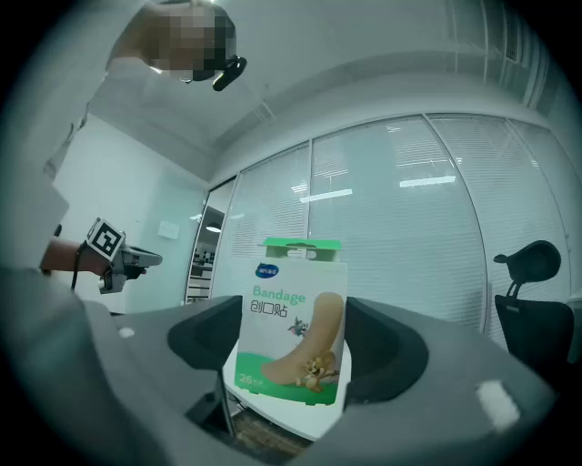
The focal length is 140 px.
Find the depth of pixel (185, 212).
It's about 1.838 meters away.
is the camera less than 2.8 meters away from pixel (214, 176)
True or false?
True.
